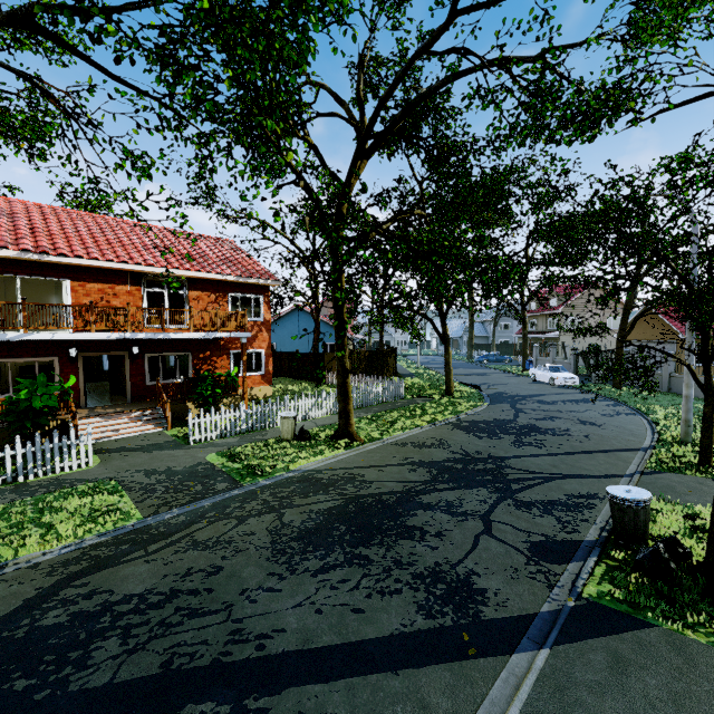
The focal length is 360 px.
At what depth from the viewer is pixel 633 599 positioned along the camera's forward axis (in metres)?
5.08

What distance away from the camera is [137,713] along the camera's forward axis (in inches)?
144

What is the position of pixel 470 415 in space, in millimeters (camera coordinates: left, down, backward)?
(-5392, 2789, -17000)

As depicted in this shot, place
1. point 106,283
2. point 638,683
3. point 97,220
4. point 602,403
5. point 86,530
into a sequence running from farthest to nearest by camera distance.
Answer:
1. point 602,403
2. point 97,220
3. point 106,283
4. point 86,530
5. point 638,683

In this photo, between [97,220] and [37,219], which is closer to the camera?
[37,219]

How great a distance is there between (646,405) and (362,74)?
65.5 ft

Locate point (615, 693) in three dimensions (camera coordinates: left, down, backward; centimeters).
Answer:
(-273, 356, -378)

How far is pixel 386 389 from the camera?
19.7 meters

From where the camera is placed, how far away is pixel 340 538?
6.76 m

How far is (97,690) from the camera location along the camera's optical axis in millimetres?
3895

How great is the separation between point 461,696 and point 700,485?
29.0 ft

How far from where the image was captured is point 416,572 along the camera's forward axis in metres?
5.77

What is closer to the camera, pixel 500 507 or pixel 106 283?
pixel 500 507

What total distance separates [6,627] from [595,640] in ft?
25.1

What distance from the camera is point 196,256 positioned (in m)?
18.4

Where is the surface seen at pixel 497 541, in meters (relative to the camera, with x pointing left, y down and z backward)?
(-2.60, 3.42, -6.62)

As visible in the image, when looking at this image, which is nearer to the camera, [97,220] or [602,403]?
[97,220]

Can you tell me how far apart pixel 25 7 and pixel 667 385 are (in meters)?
30.5

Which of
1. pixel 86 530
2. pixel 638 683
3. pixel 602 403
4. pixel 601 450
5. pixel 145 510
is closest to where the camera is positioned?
pixel 638 683

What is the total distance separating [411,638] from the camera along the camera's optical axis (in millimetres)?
4523

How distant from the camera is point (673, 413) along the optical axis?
1658cm

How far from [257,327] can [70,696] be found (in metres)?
17.1

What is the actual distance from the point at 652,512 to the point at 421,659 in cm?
621
